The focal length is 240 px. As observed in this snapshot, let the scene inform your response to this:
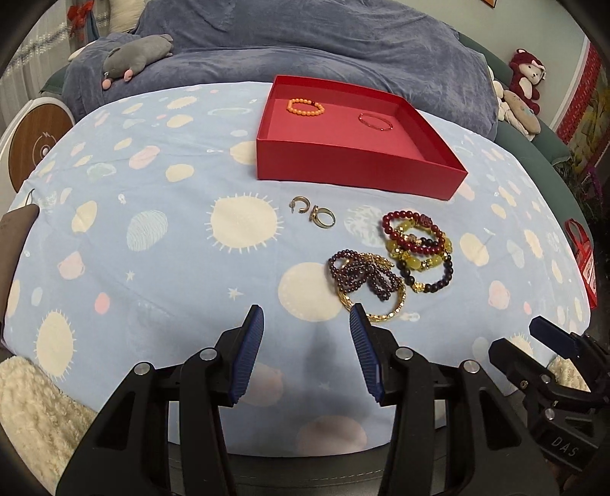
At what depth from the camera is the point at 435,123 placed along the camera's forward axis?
43.2 cm

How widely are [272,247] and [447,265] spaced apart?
0.553 feet

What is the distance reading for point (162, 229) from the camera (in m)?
0.18

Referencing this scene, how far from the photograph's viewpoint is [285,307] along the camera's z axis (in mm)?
164

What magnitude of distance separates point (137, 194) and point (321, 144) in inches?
7.88

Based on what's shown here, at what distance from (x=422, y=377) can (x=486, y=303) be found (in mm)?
191

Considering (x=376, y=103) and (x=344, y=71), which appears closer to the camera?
(x=376, y=103)

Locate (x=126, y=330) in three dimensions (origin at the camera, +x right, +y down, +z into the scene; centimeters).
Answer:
(-13.6, 6.2, 13.1)

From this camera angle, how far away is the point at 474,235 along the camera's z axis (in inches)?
9.24

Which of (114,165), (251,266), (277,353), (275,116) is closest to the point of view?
(277,353)

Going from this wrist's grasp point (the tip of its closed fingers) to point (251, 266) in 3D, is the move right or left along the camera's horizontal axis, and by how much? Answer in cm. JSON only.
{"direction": "left", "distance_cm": 4.1}

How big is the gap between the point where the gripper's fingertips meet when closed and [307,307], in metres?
0.04

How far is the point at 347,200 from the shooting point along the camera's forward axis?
232mm

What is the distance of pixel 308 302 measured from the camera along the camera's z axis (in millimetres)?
168

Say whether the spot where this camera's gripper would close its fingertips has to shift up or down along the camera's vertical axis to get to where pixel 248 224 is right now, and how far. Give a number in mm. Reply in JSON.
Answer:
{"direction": "up", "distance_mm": 55}

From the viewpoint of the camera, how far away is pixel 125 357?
120mm

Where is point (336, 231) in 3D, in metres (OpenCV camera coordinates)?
(0.027, -0.015, 0.208)

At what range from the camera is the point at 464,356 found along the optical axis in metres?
0.15

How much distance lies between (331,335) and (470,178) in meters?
0.35

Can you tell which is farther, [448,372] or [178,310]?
[178,310]

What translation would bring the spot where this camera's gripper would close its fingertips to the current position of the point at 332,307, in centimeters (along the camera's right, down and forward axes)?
(2.0, 0.9, 3.7)

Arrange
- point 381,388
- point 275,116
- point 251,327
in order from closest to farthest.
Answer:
point 381,388, point 251,327, point 275,116

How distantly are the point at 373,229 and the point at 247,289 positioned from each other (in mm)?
126

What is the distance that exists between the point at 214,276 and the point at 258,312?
0.238ft

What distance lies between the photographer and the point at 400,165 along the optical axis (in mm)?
216

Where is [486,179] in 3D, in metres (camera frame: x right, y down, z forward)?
(0.337, -0.127, 0.327)
